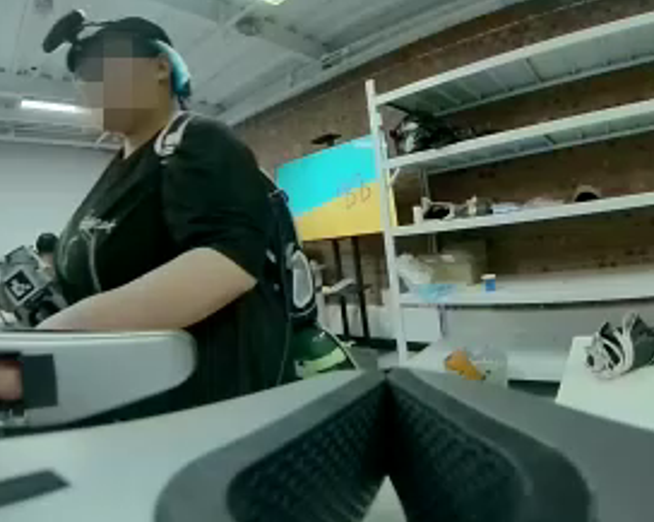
Hey, which is nearer the camera, the surface at (510, 256) or the surface at (635, 123)?
the surface at (635, 123)
Give me the direct distance from the surface at (272, 30) to the surface at (592, 381). Report lengths in cm.
about 320 centimetres
in the picture how much farther away the surface at (272, 30) is than the surface at (592, 381)
Report lengths in cm.
about 222 centimetres
